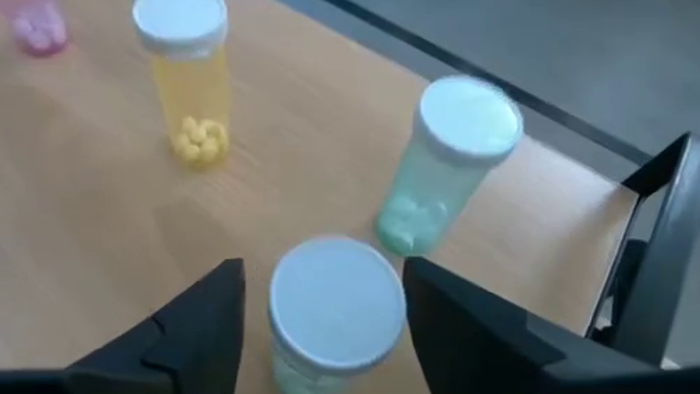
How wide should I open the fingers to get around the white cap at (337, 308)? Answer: 25 mm or so.
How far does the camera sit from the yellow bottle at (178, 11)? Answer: 126 mm.
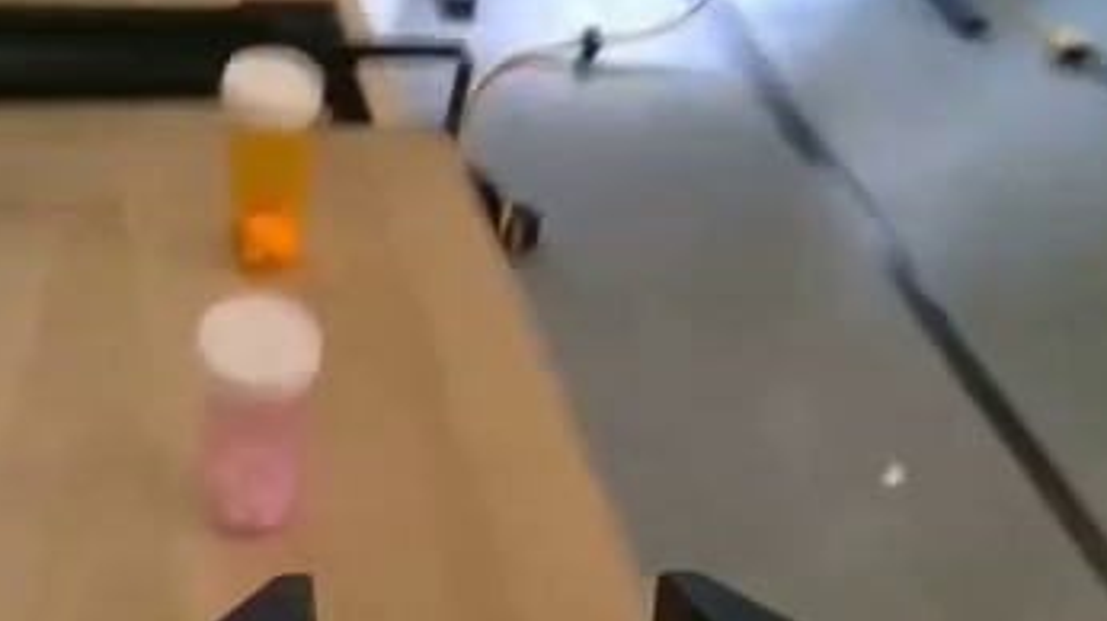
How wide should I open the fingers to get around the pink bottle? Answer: 21 mm or so.
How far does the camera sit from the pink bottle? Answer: 222 mm.
